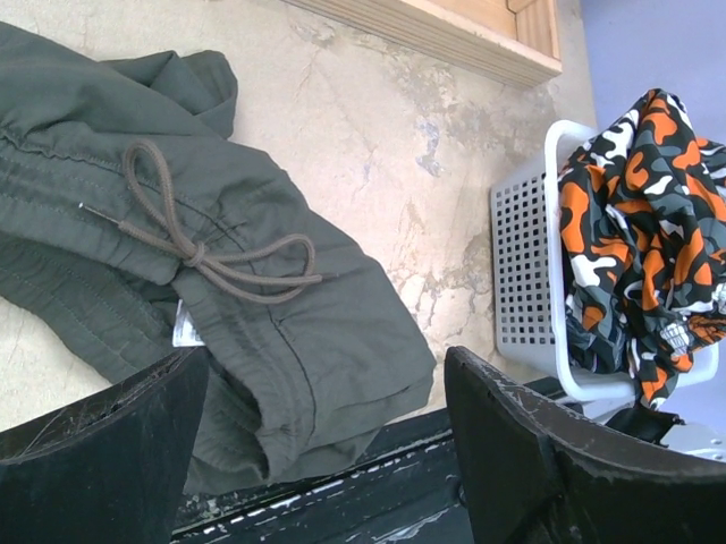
How far does the camera sit from pixel <50, 83> in inches? Leave out the unit. 9.2
Looking from the camera, how much further away is pixel <444, 317> than pixel <87, 288> in inches? Leave out the unit. 8.5
Tell me how far into the scene pixel <459, 202> sits, measured from the camera. I need it in inches. Leave out the unit. 20.7
Check: pixel <584, 312> nearer than 10 inches to camera? True or false? false
does the camera sit more than 10 inches from pixel <627, 163>
True or false? true
Depth estimate for pixel <238, 288>, please. I need it in inches. Leave out the unit. 11.2
Distance from pixel <627, 163> to pixel <584, 312> in inches? Leave out the unit. 5.7
